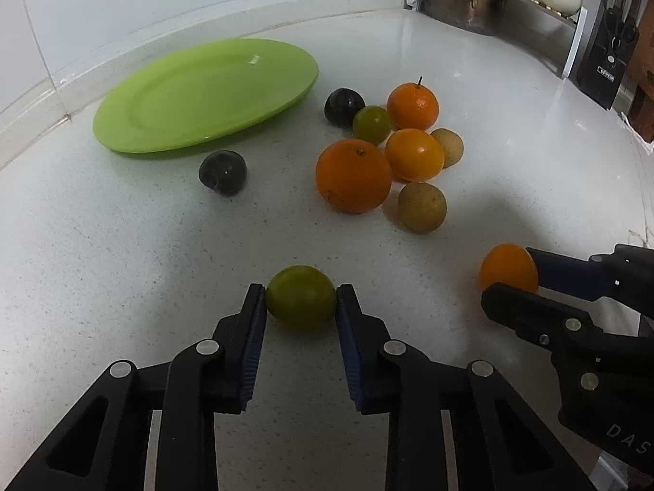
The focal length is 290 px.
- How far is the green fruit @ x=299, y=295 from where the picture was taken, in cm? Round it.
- approximately 11 cm
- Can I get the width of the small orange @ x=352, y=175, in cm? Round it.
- approximately 4 cm
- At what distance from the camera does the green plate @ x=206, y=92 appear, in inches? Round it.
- approximately 9 in
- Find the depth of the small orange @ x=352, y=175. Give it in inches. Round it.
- approximately 6 in
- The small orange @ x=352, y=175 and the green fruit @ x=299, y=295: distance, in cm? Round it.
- approximately 7 cm
